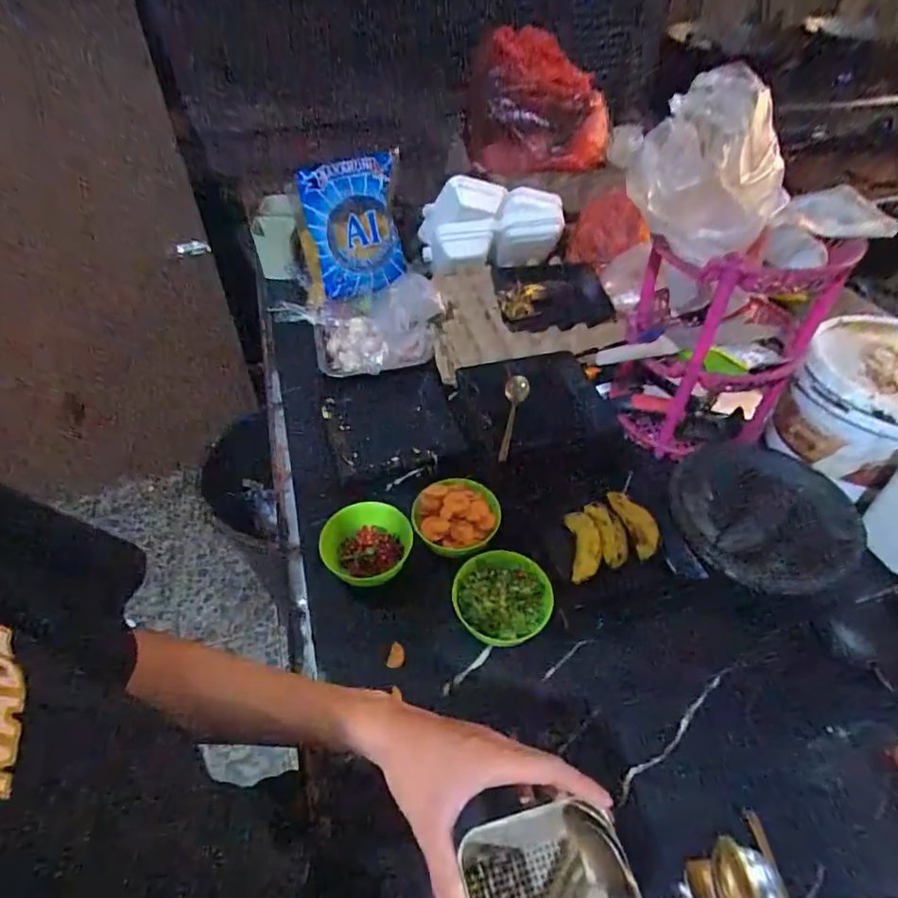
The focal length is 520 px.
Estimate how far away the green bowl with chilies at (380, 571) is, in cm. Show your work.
Edges: (318, 544), (413, 544)
Actual size parallel to the image plane ≈ 12.1 cm
Size in pixels = 413 - 318 = 95 px
Depth = focal length × actual size / size in pixels = 520 × 12.1 / 95 = 66.2 cm
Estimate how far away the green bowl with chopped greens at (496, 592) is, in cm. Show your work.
Edges: (451, 598), (554, 598)
Actual size parallel to the image plane ≈ 12.0 cm
Size in pixels = 554 - 451 = 103 px
Depth = focal length × actual size / size in pixels = 520 × 12.0 / 103 = 60.6 cm
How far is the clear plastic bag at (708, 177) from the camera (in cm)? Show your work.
Edges: (628, 195), (772, 101)
Actual size parallel to the image plane ≈ 18.7 cm
Size in pixels = √((772 - 628)² + (195 - 101)²) = 172 px
Depth = focal length × actual size / size in pixels = 520 × 18.7 / 172 = 56.5 cm
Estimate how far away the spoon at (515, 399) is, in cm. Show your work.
Edges: (515, 374), (506, 461)
Actual size parallel to the image plane ≈ 13.0 cm
Size in pixels = √((515 - 506)² + (461 - 374)²) = 87 px
Depth = focal length × actual size / size in pixels = 520 × 13.0 / 87 = 77.7 cm
